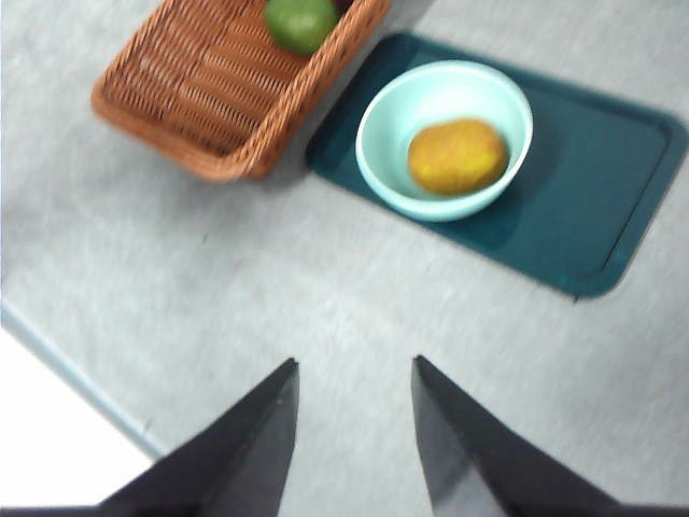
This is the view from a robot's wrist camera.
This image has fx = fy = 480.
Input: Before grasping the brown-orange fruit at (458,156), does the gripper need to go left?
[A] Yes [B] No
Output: B
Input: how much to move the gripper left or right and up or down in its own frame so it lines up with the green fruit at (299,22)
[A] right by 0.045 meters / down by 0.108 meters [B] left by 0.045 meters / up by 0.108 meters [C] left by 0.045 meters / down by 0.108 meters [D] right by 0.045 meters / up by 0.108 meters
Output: B
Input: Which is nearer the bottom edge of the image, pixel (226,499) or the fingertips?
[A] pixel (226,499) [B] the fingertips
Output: A
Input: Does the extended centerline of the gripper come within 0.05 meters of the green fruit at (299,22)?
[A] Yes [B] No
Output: B
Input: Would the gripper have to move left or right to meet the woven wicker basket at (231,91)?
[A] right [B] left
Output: B
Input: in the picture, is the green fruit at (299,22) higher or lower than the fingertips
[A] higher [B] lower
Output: A
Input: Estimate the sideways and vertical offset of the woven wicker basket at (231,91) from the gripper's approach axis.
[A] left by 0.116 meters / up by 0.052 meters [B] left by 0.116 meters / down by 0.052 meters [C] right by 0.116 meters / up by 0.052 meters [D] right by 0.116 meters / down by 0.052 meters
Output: A
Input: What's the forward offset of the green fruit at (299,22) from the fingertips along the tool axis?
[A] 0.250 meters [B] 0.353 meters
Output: B
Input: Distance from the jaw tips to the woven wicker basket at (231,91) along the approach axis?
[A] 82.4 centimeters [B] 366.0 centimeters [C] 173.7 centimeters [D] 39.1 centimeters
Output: D
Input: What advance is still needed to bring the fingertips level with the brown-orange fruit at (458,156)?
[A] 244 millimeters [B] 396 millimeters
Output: A
